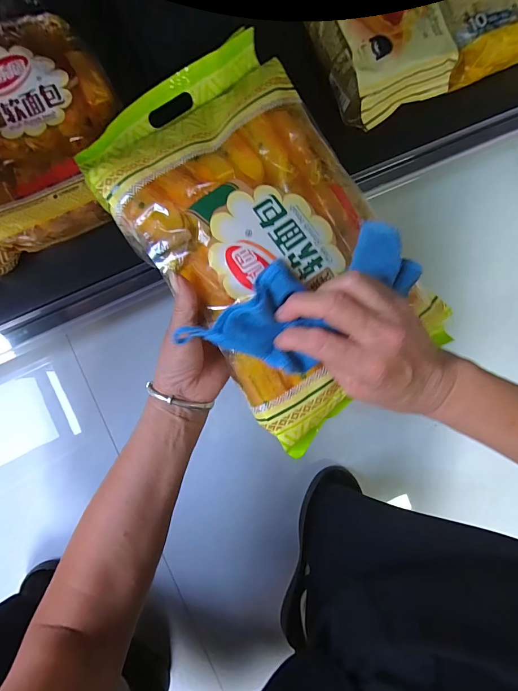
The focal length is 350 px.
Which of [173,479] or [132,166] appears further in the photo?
[173,479]

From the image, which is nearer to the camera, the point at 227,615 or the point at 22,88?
the point at 22,88

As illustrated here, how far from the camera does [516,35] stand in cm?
43.8

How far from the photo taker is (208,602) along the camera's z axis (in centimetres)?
54.0

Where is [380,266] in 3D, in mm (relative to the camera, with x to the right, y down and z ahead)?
(101, -65, 294)

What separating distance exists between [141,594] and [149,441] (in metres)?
0.136

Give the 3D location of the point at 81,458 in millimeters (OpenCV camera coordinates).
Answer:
(-274, 174, 547)

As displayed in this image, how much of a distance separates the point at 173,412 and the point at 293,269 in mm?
169

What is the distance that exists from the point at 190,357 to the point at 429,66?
17.94 inches

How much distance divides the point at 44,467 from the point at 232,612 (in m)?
0.358

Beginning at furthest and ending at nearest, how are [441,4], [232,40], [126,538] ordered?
[441,4] > [232,40] > [126,538]

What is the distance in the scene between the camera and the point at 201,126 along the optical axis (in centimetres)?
32.2

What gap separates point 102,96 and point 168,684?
2.543ft

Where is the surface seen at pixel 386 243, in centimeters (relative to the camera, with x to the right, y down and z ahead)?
(10.5, -8.4, 29.0)

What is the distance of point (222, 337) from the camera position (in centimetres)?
28.5

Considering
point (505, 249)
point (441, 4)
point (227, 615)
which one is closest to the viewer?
point (441, 4)

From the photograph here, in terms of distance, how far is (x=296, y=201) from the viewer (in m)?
0.299

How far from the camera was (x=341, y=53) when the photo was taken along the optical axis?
423 millimetres

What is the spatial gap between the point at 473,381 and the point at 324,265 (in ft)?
0.490

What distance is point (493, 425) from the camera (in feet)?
0.891

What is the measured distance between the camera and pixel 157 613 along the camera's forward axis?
1.728 ft

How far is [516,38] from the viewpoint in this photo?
1.446ft

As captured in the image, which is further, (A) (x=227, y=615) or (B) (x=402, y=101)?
(A) (x=227, y=615)
